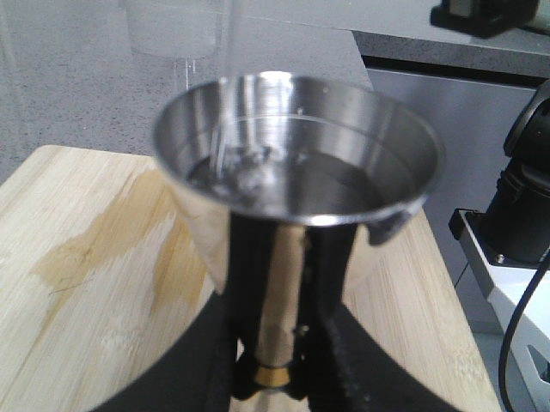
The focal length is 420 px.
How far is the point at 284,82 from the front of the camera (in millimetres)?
115

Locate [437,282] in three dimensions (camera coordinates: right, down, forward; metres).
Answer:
(0.092, 0.053, 0.242)

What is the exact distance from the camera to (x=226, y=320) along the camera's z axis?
0.288 feet

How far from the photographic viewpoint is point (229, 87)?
11.2 cm

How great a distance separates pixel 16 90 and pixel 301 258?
1.413 ft

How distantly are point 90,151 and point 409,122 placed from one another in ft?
0.86

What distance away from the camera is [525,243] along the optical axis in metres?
0.41

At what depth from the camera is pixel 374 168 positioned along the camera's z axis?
115 mm

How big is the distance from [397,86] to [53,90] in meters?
0.59

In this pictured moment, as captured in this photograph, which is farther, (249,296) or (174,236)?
(174,236)

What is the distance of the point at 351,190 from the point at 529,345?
37.0 centimetres

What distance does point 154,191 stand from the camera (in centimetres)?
27.8

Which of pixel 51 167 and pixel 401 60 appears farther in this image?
pixel 401 60

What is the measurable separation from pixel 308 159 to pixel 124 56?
1.486 feet

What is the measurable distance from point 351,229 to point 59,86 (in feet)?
1.42

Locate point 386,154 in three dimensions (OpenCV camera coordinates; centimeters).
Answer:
(2.9, -0.9, 11.2)

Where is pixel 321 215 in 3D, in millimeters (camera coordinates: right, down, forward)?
(12, 7, 111)

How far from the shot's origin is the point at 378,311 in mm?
221

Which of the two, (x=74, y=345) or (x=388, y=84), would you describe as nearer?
(x=74, y=345)

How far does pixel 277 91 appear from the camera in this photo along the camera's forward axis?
116mm

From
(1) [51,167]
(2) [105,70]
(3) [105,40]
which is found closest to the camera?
(1) [51,167]

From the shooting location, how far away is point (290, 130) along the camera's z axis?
0.12 meters

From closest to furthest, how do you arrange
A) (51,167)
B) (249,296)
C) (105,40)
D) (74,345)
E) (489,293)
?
(249,296)
(74,345)
(51,167)
(489,293)
(105,40)
